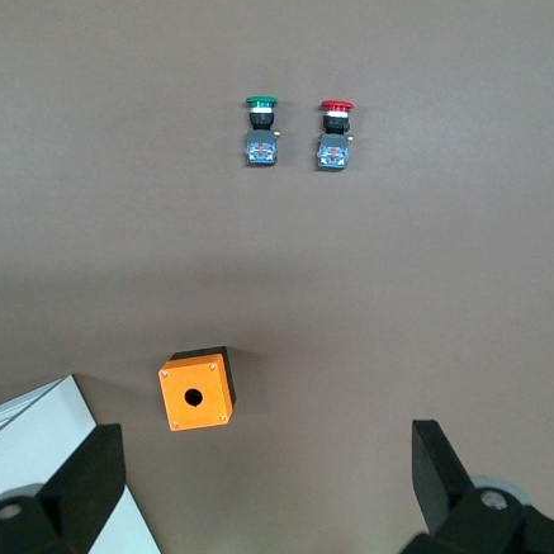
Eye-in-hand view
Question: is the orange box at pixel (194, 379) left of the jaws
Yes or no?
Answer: Yes.

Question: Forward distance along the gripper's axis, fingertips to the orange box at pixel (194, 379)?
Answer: 406mm.

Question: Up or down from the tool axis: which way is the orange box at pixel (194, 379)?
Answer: Down.

